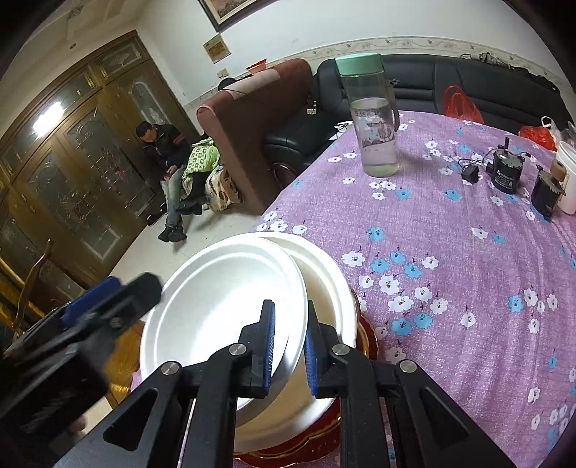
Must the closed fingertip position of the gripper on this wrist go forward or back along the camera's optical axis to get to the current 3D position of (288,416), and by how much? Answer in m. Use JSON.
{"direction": "back", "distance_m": 0.048}

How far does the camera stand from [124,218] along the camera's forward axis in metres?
2.316

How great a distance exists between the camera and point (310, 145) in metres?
1.154

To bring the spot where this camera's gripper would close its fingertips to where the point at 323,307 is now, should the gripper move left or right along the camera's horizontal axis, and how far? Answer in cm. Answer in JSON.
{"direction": "right", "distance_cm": 2.1}

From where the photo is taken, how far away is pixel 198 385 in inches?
2.42

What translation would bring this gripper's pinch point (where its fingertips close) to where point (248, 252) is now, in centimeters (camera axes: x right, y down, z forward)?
(-2.8, -3.3, 3.2)

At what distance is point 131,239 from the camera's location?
2458 millimetres

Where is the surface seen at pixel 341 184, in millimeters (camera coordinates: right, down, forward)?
(96, -108, 354)

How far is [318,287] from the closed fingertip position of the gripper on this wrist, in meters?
0.023

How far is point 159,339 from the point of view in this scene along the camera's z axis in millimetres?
139

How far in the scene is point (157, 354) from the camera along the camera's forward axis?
0.423 ft

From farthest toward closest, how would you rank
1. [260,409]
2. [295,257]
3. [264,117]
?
1. [264,117]
2. [295,257]
3. [260,409]

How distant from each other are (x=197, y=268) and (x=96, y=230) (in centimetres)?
299.0

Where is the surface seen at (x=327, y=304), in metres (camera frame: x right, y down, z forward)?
(0.024, 0.031, 0.120)

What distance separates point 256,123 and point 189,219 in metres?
1.290

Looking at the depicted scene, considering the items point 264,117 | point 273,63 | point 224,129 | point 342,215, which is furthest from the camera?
point 273,63

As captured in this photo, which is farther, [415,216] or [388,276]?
[415,216]

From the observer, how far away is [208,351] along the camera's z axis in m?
0.148

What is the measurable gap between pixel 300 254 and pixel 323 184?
0.841 feet

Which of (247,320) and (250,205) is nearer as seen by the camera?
(247,320)

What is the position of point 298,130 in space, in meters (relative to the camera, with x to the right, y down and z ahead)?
(0.081, -0.702, 1.175)

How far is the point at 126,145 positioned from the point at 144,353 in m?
3.058

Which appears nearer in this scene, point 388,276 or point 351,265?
point 388,276

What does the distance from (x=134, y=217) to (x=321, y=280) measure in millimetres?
3086

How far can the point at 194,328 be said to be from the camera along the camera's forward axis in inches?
6.28

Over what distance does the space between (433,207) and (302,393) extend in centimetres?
29.5

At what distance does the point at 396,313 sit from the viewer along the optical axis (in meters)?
0.201
